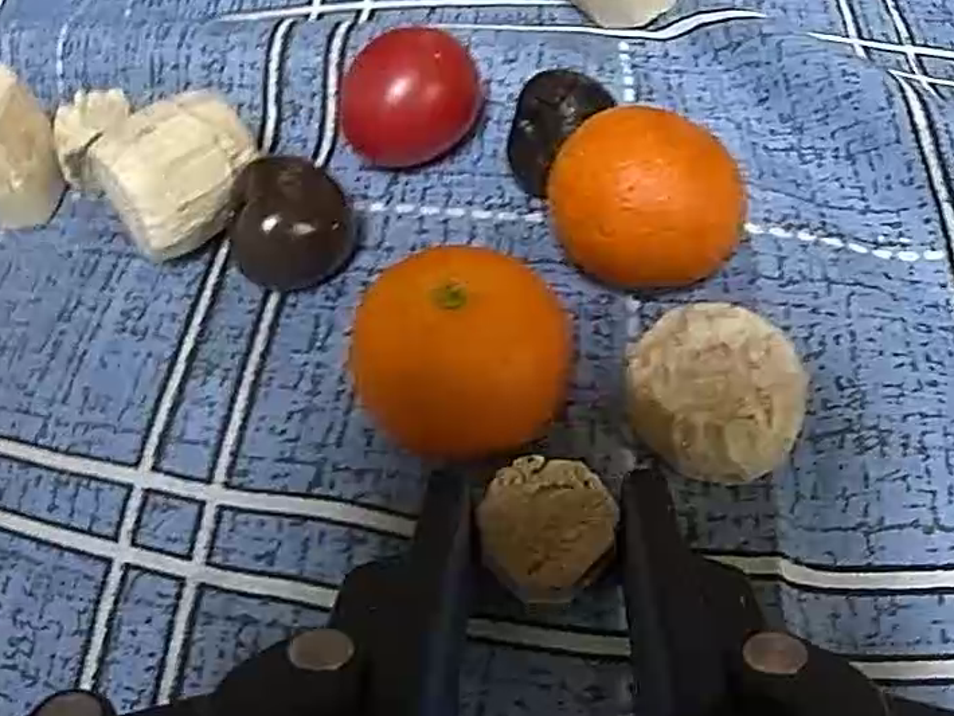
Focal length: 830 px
From the viewpoint of this photo, the tomato is 165 millimetres away.
Side to side, the width of the tomato is about 31 millimetres.
